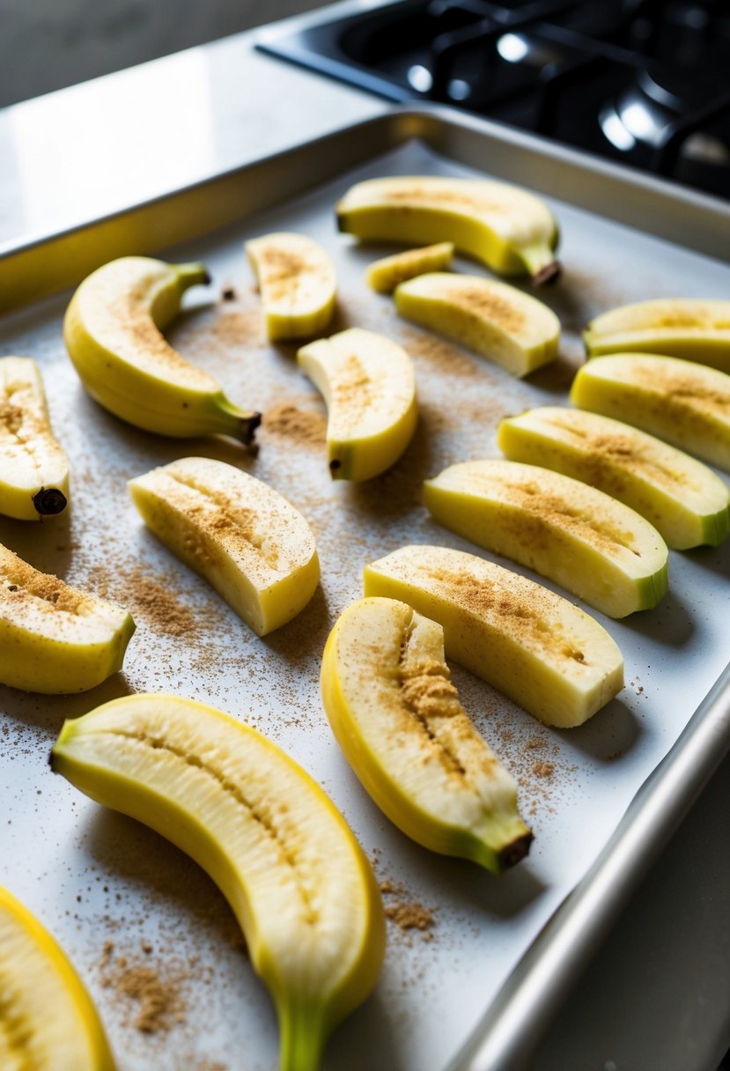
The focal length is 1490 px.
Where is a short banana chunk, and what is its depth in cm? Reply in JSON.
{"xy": [417, 736], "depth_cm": 46.6}
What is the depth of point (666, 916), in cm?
45.7
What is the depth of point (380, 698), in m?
0.47
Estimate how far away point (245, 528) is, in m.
0.55
